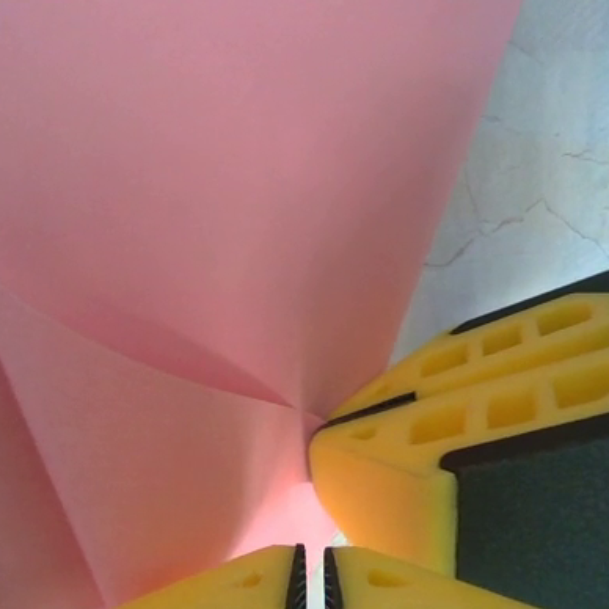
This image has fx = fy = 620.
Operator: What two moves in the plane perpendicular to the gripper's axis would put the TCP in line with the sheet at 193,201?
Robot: 1.7 cm left, 5.3 cm up
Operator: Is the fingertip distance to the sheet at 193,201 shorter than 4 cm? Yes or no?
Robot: no
